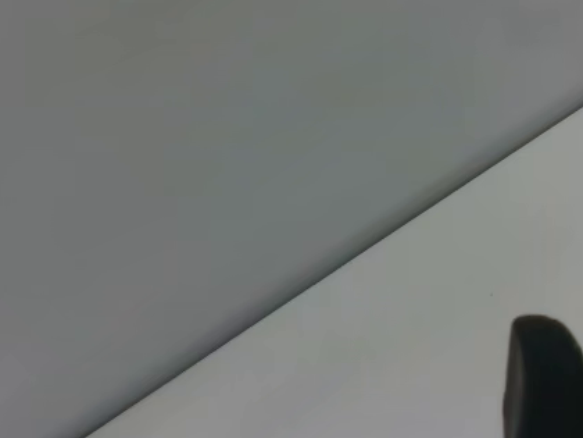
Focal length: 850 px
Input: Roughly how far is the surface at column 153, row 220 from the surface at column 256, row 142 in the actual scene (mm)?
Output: Close to 66 mm.
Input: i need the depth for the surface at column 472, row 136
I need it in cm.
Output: 51.0 cm or so.
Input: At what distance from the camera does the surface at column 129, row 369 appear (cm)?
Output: 52.5 cm from the camera.
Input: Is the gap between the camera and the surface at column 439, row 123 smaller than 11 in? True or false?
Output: False.
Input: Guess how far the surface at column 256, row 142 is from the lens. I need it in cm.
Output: Somewhere near 43.7 cm.
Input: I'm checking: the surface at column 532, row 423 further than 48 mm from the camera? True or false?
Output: True.
